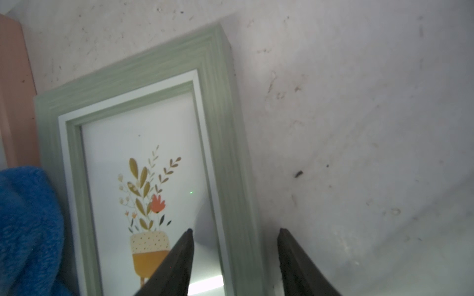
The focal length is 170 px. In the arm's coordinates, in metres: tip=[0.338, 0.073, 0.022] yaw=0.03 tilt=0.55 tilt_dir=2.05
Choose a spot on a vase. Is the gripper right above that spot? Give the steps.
Vase: pixel (150, 243)
Where the gripper would land: (235, 241)
Offset right in the picture ≈ -0.061 m
Offset up in the picture ≈ -0.011 m
Picture right, in the arm's axes = (cos(yaw), sin(yaw)) = (cos(0.03), sin(0.03)) = (1.000, 0.030)
Picture up, in the arm's axes = (-sin(yaw), cos(yaw)) = (-0.030, 1.000)
Move = offset right · picture right + offset up · picture up = -0.061 · (1.000, 0.030) + (-0.011) · (-0.030, 1.000) = (-0.061, -0.013) m
Goal = tip + move = (0.338, 0.073) + (-0.061, -0.013) = (0.277, 0.060) m
Distance to move = √((-0.061)² + (-0.013)²) = 0.062 m
Lined up (within 0.02 m)? 0.062 ≥ 0.02, so no
